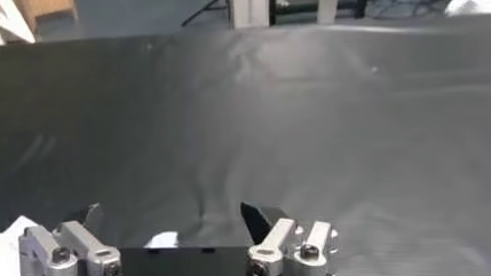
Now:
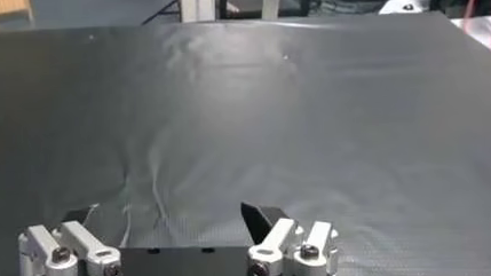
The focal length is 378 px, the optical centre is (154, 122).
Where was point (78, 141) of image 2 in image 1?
[143, 167]
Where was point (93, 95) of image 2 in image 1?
[155, 113]
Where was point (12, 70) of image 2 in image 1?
[68, 84]
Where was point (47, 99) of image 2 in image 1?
[107, 117]
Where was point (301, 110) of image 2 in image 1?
[398, 134]
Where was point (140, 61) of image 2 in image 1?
[203, 73]
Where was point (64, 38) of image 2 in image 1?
[120, 48]
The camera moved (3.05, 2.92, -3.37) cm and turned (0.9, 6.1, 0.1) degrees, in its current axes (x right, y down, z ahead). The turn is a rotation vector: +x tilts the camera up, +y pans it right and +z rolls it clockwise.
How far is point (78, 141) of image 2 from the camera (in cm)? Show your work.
In image 1: (143, 167)
Lens distortion: small
Without the rotation = (143, 167) rotated by (-0.9, -6.1, -0.1) degrees = (102, 174)
Parallax in y = 174 − 141 = 33 px
Pixels from centre = 174 − 122 = 52 px
Depth = (focal length × move down − pixels from centre × move ahead) ÷ parallax = (378 × 2.92 − 52 × (-3.37)) ÷ 33 = (1103.76 − (-175.24)) ÷ 33 = 1279 ÷ 33 = 38.8 cm
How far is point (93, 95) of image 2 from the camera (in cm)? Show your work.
In image 1: (155, 113)
Lens distortion: small
Without the rotation = (155, 113) rotated by (-0.9, -6.1, -0.1) degrees = (115, 119)
Parallax in y = 119 − 95 = 24 px
Pixels from centre = 119 − 122 = -3 px
Depth = (focal length × move down − pixels from centre × move ahead) ÷ parallax = (378 × 2.92 − (-3) × (-3.37)) ÷ 24 = (1103.76 − 10.11) ÷ 24 = 1093.65 ÷ 24 = 45.6 cm
